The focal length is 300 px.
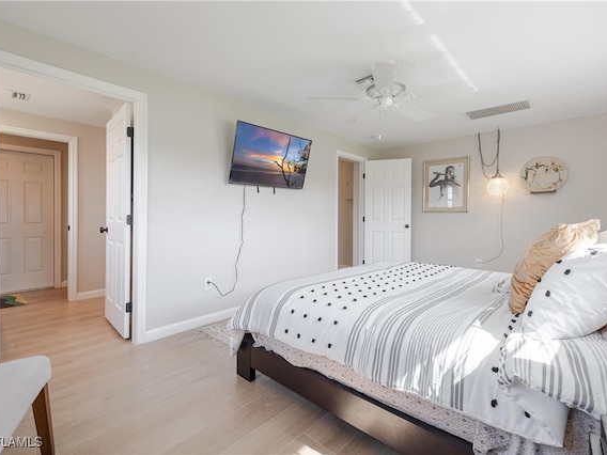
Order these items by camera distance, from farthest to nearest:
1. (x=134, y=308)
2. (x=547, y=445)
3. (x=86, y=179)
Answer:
(x=86, y=179), (x=134, y=308), (x=547, y=445)

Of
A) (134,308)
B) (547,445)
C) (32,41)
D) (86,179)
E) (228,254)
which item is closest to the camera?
(547,445)

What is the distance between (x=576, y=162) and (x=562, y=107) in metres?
0.78

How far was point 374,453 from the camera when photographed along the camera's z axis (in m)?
1.42

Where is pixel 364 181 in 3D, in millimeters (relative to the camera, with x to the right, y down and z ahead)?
(1039, -782, 5104)

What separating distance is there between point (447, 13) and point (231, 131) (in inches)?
86.9

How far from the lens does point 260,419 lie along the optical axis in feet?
5.43

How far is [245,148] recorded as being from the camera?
3175 millimetres

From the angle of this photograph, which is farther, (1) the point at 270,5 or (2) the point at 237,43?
(2) the point at 237,43

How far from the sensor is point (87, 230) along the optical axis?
407 centimetres

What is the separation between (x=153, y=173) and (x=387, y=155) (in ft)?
12.8

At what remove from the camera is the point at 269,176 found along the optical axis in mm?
3523

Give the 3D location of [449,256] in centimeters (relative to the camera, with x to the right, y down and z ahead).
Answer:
(223, 45, 459)

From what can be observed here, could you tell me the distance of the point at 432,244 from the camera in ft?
15.6

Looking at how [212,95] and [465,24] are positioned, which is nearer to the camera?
[465,24]

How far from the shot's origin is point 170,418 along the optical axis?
5.49 feet

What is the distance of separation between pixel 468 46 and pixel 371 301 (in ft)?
6.33

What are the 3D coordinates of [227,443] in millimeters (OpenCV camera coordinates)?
(-367, 1044, 1480)

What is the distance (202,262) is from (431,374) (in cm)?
245

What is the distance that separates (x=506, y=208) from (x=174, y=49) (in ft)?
14.0

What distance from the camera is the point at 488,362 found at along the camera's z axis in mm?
1037

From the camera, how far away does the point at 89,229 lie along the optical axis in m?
4.09

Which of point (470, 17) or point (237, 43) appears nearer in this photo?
point (470, 17)
